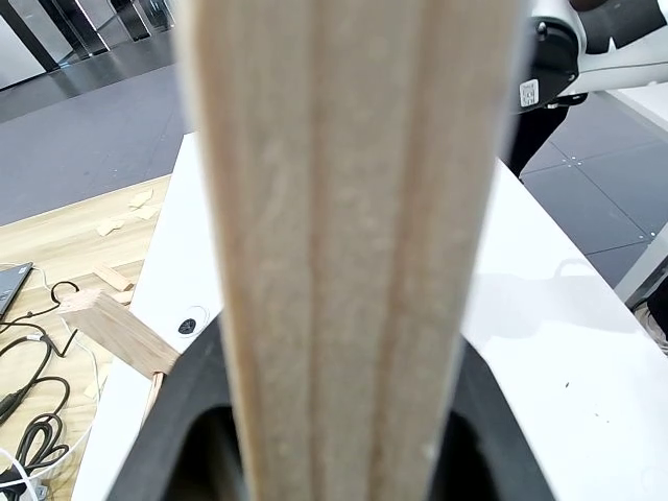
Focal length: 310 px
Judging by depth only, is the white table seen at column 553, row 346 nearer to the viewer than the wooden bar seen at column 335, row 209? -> No.
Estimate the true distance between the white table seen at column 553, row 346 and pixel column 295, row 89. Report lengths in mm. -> ~451 millimeters.
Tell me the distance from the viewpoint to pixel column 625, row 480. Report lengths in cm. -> ~28.8 centimeters.
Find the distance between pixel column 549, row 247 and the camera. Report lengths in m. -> ~0.461 meters.
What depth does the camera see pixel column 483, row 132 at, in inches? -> ~1.6 inches.
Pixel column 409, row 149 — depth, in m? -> ~0.042 meters.
